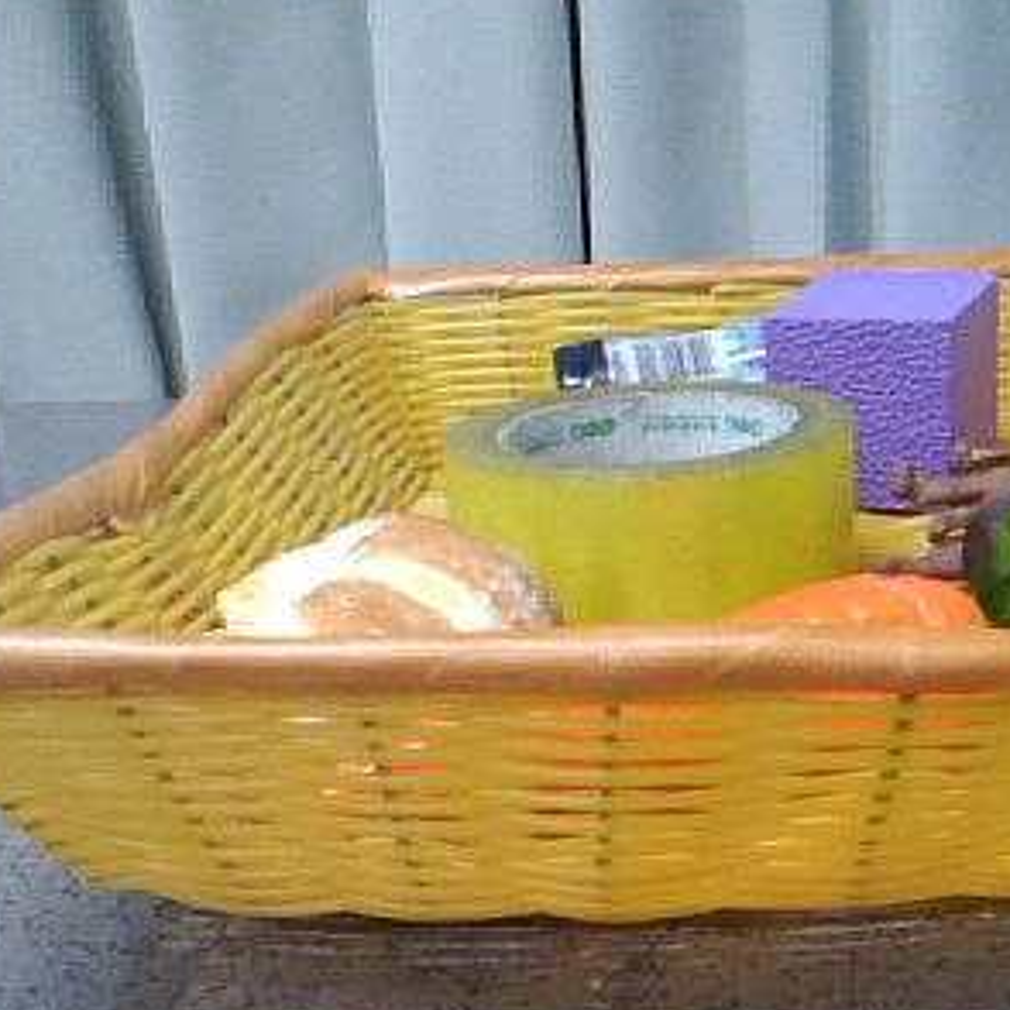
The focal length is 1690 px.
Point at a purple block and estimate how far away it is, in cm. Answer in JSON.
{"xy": [891, 352], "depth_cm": 50.7}
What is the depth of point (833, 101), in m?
0.700
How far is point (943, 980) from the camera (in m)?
0.303
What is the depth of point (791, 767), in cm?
26.9
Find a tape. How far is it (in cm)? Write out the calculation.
Location: (651, 496)
Edge pixels: (450, 511), (855, 491)
Apparent size = sqrt((855 - 450)^2 + (511 - 491)^2) = 405 px
Real size ≈ 10.4 cm
Distance = focal length * real size / apparent size = 1690 * 10.4 / 405 = 43.4 cm
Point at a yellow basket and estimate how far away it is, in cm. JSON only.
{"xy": [668, 802], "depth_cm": 27.4}
